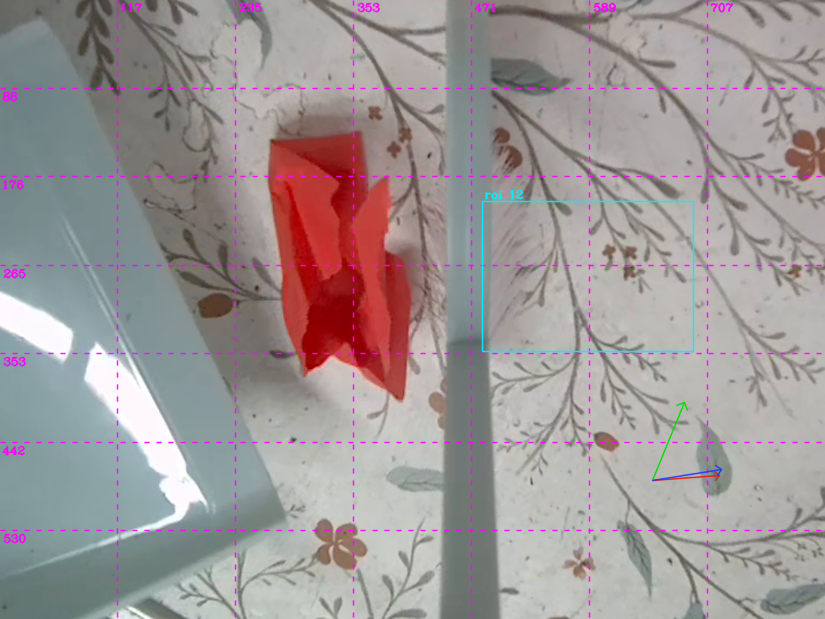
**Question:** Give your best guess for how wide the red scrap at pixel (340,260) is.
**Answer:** approx. 0.035 m

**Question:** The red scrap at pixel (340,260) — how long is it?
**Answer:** approx. 0.062 m

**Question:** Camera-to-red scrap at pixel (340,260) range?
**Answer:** approx. 0.214 m

